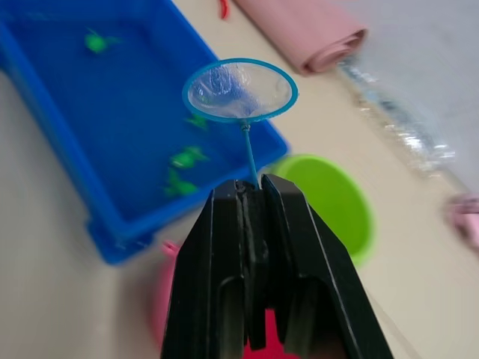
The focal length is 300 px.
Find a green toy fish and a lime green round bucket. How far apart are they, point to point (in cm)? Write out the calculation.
Green toy fish: at (185, 160), depth ≈ 30.6 cm
Lime green round bucket: at (310, 173), depth ≈ 30.7 cm
Difference across the image ≈ 13.1 cm
Depth difference = 30.7 - 30.6 = 0.1 cm
Straight-line distance = sqrt(difference across the image^2 + depth difference^2) = sqrt(13.1^2 + 0.1^2) = 13.1 cm
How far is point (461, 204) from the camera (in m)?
0.541
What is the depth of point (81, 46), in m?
0.325
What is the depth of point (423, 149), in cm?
58.9
